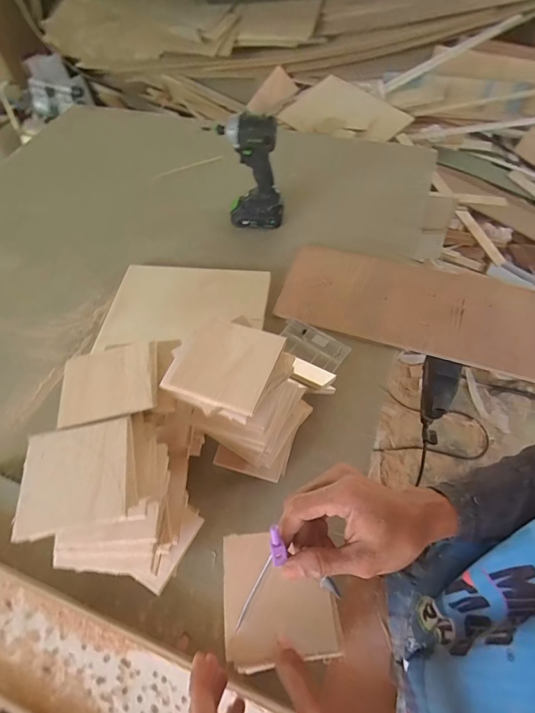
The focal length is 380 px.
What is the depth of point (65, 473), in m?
0.367
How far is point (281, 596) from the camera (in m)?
0.361
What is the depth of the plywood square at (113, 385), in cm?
43.9
